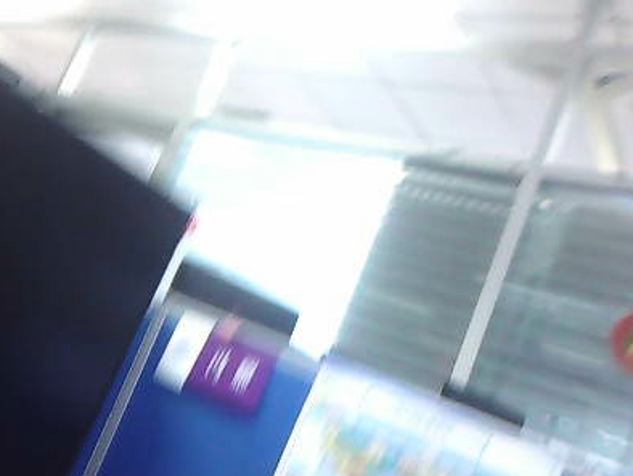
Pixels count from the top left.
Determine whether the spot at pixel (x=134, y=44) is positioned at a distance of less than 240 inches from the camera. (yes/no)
Yes.
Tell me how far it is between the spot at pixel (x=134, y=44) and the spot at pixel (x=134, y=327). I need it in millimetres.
2995
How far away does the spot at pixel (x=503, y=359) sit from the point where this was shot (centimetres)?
193.8
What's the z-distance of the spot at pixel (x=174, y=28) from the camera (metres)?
3.368
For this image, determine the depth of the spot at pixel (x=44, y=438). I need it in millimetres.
718
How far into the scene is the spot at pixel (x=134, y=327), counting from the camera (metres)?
0.782
